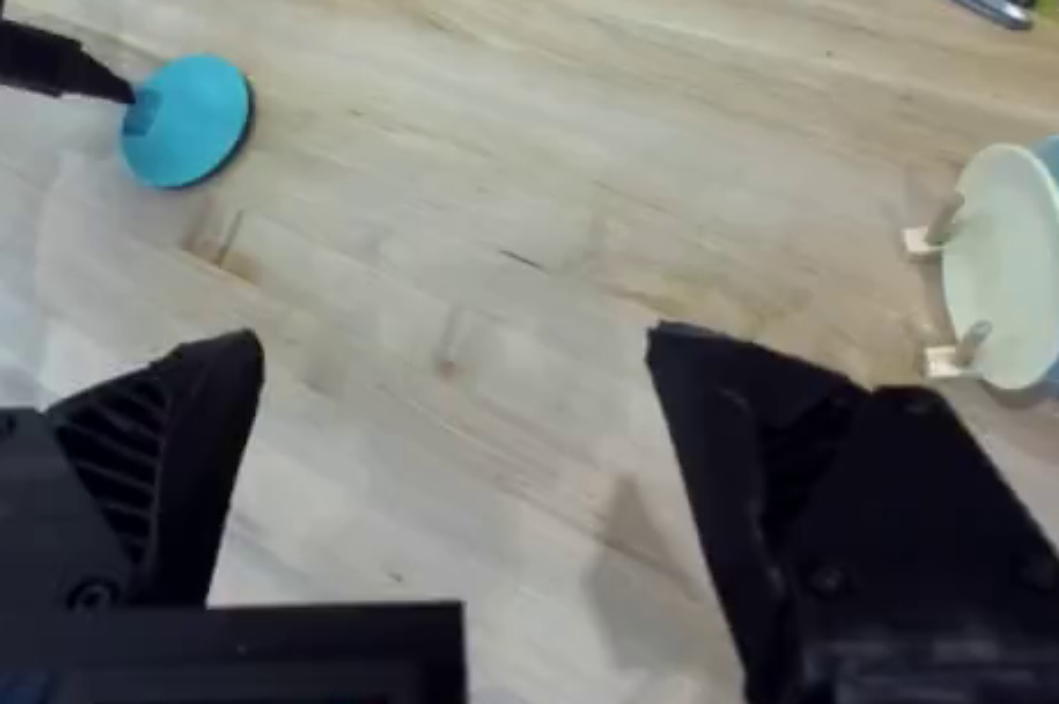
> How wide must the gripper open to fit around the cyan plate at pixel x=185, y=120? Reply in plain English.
I'd estimate 11.7 centimeters.
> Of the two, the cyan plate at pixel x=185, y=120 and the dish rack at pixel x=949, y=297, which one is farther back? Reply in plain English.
I'd go with the cyan plate.
